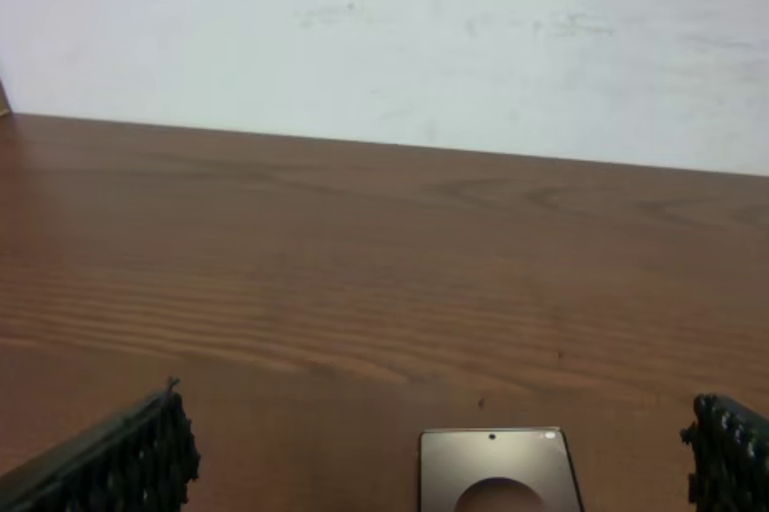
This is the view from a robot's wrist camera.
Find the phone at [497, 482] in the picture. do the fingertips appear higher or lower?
Higher.
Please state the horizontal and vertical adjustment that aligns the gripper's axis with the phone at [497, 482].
0.020m right / 0.150m down.
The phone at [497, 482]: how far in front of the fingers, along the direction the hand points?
0.110m.
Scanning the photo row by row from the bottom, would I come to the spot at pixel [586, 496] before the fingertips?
Yes.
